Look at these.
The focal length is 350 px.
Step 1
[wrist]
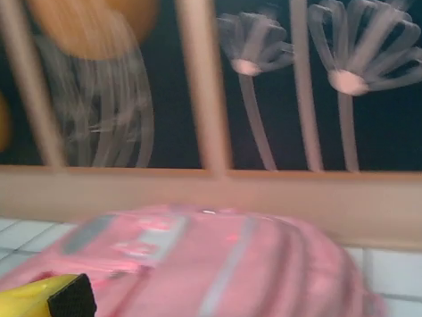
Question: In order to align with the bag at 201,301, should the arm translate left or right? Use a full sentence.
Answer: In this image, the bag at 201,301 sits on the gripper's left.

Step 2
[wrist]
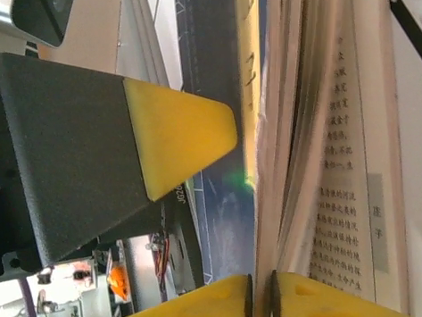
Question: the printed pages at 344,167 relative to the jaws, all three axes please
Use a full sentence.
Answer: In the end effector's own frame, reaching the printed pages at 344,167 takes a move of 2.8 cm right, 1.8 cm up and 3.6 cm forward.

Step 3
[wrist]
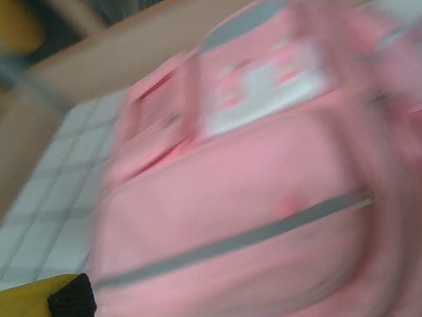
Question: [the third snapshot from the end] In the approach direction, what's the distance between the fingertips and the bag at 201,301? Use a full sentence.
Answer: The bag at 201,301 lies ahead of the gripper tips, along the gripper axis, by 19.3 cm.

